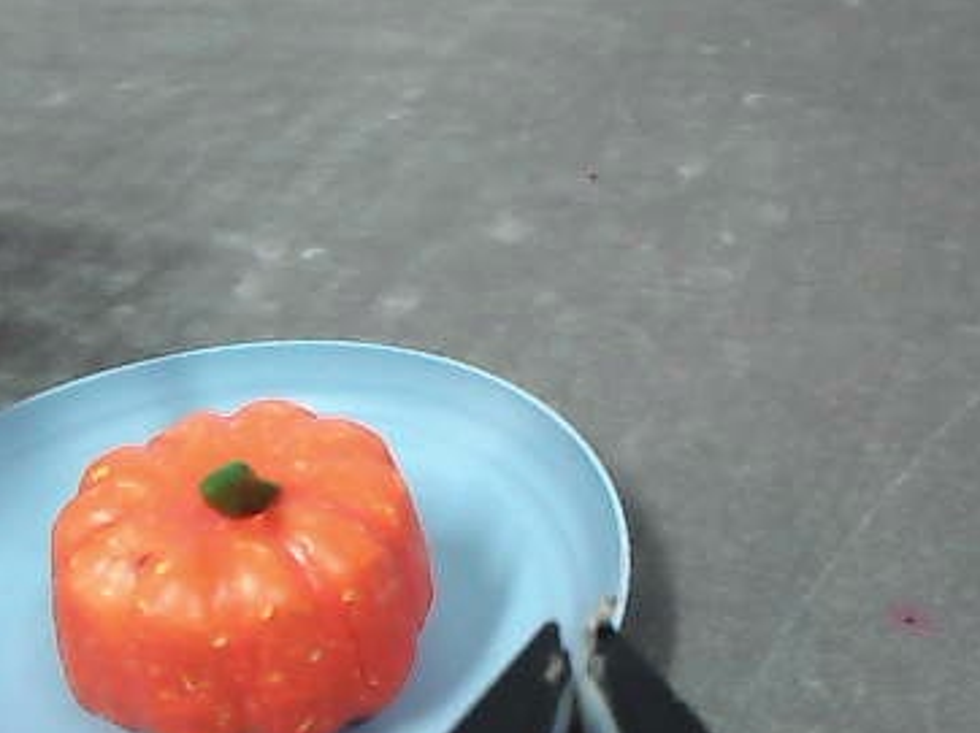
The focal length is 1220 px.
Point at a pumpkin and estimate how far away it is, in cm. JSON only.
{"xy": [239, 558], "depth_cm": 24.0}
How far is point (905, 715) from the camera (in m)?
0.270
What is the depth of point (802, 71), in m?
0.590
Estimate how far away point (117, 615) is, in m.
0.236
